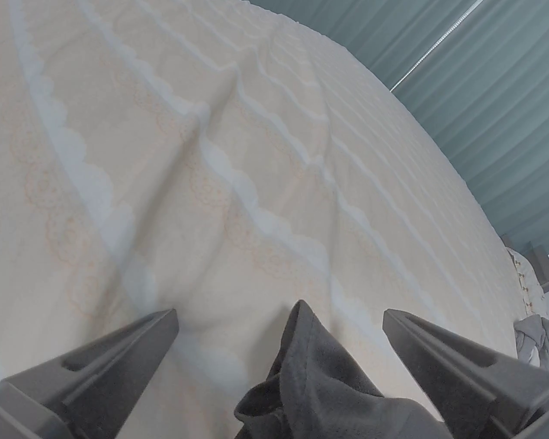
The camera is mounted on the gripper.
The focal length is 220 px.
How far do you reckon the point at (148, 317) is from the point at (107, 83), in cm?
13.8 centimeters
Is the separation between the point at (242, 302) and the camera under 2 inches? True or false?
false
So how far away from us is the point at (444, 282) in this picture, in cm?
22.8 centimeters
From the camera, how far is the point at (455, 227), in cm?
37.1 centimeters
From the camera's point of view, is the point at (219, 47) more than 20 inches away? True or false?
false
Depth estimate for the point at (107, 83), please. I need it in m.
0.106 meters
